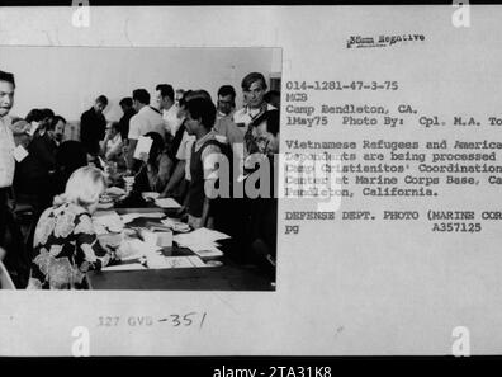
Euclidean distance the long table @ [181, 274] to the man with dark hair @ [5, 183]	1.1 metres
